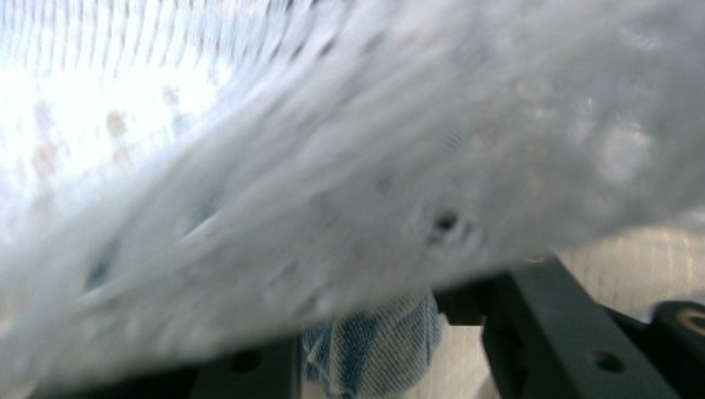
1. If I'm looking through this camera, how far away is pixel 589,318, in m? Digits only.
0.056
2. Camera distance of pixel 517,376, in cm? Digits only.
6.2
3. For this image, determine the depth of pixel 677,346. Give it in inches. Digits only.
2.1
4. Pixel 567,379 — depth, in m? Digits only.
0.046
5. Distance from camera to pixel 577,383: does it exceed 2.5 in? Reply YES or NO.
NO
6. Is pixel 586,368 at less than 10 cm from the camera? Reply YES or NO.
YES
